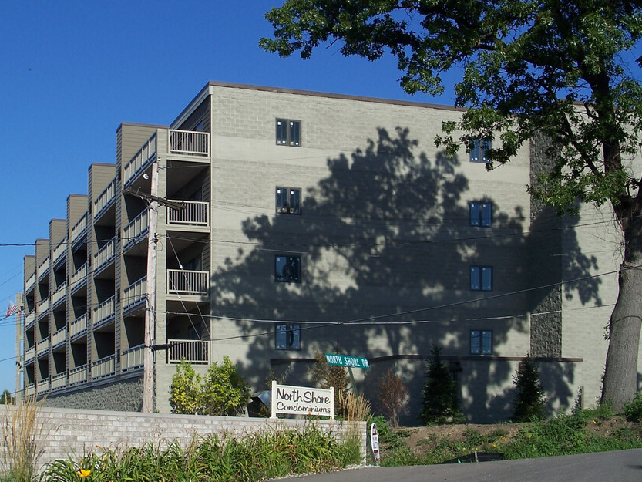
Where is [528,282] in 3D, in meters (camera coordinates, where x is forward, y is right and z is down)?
(41.46, 9.43, 1.89)

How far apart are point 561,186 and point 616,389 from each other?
595 cm

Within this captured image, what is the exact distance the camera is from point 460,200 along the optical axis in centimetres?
4127

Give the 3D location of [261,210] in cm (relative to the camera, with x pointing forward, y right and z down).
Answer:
(3766, -244, -127)

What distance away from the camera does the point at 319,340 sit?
1499 inches

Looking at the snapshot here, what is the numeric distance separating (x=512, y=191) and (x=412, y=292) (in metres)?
6.84

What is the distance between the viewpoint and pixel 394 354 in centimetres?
3909

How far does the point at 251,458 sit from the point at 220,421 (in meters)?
1.15

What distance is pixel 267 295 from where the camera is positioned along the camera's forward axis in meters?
37.4

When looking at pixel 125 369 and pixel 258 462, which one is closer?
pixel 258 462

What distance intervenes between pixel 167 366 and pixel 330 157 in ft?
36.2

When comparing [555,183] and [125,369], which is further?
[125,369]

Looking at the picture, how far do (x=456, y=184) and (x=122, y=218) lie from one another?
1523 centimetres

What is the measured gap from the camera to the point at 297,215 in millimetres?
38356

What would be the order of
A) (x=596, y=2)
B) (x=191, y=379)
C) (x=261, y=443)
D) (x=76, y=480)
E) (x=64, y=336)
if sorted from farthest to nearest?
(x=64, y=336), (x=191, y=379), (x=596, y=2), (x=261, y=443), (x=76, y=480)

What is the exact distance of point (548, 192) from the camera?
26.0 meters

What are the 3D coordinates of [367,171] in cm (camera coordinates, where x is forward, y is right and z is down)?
(3983, 202, -303)

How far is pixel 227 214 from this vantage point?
37095 millimetres

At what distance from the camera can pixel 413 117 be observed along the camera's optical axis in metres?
40.7

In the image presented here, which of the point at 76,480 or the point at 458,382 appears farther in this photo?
the point at 458,382

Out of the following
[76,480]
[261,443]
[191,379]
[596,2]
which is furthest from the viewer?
[191,379]

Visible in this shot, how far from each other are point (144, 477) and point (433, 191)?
25847 millimetres

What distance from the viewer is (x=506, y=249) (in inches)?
1641
